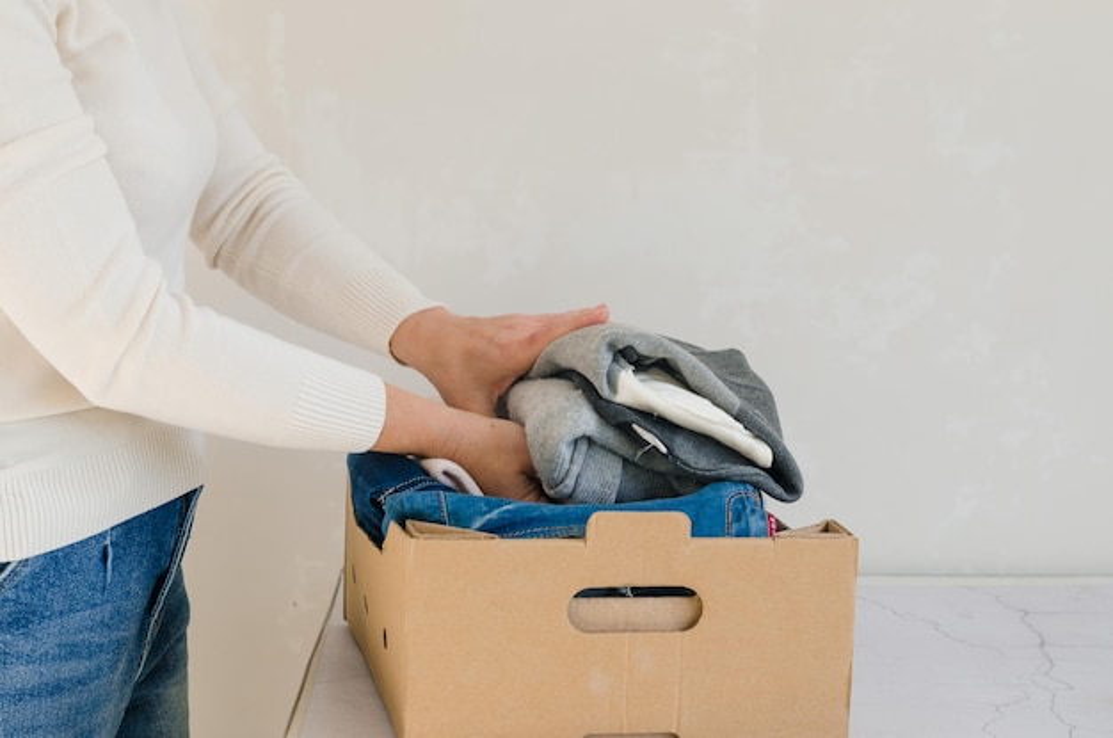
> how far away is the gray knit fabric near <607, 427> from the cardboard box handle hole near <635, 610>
0.14 meters
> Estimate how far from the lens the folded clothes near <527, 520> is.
1.30 meters
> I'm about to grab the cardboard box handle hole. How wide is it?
0.09 meters
